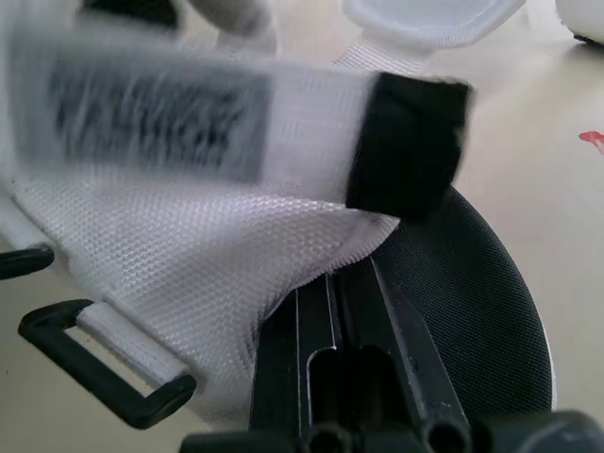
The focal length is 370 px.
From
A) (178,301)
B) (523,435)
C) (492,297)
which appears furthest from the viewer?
(492,297)

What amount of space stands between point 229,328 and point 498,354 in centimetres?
7.2

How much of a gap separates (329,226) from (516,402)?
70 mm

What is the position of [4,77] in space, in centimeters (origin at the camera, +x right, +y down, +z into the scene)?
(-6.3, -3.2, 7.6)

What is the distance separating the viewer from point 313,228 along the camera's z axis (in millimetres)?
67

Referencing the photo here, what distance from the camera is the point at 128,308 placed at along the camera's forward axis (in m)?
0.075

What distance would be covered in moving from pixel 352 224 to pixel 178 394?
4.4 cm

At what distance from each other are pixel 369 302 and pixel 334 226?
0.015 metres

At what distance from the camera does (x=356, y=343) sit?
60mm

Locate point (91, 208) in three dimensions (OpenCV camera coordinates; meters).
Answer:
(-0.045, -0.004, 0.077)

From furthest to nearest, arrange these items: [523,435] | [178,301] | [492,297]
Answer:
1. [492,297]
2. [178,301]
3. [523,435]

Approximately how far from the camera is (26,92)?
7.7 centimetres

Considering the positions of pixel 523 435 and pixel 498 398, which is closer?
pixel 523 435

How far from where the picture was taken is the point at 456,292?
0.104 metres

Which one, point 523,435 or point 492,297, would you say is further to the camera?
point 492,297

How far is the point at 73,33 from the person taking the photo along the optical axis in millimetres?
72

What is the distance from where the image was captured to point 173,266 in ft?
0.233

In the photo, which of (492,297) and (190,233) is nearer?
(190,233)

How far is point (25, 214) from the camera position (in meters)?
0.083

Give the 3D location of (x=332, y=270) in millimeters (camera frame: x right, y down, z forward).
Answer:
(5, 8, 69)

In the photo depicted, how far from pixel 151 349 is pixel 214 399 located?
1.6cm

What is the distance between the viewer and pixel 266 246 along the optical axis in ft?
0.219
